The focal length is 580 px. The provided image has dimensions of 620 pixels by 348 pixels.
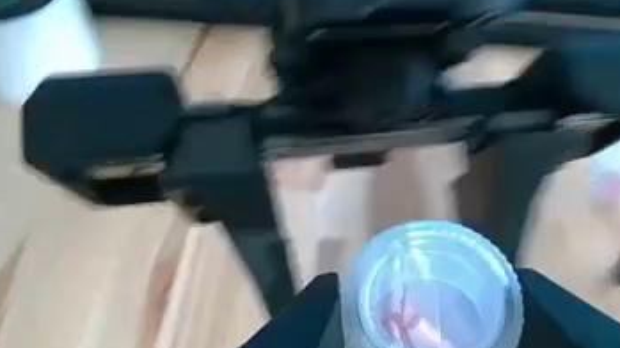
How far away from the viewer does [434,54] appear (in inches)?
6.62

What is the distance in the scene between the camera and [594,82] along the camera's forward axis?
17.2cm

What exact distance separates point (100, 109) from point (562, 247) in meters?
0.326

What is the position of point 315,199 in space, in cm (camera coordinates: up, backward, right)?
(-1.9, -41.2, 0.5)

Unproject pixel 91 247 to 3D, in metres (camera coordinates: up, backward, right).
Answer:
(-0.049, -0.394, -0.142)

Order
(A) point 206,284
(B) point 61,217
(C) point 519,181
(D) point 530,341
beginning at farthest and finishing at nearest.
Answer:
1. (B) point 61,217
2. (A) point 206,284
3. (C) point 519,181
4. (D) point 530,341

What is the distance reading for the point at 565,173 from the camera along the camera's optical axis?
0.418 m

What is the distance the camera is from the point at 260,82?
490 mm

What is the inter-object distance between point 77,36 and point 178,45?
0.274 ft

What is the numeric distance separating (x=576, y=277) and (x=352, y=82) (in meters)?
0.274

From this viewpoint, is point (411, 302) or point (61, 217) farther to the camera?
point (61, 217)

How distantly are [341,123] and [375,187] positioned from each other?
0.840 feet

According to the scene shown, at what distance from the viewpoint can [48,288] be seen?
0.375 meters

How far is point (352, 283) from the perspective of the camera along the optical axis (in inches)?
3.97

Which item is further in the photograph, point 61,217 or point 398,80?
point 61,217

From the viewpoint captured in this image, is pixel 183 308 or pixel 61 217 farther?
pixel 61 217

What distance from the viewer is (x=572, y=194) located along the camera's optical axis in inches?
15.99

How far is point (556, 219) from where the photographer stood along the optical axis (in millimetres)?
393

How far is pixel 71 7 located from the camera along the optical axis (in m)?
0.462

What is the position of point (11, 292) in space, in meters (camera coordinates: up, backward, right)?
(-0.074, -0.375, -0.183)

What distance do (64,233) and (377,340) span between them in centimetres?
35.1

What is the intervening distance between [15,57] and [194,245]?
197 mm

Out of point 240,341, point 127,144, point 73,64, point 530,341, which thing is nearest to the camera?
point 530,341
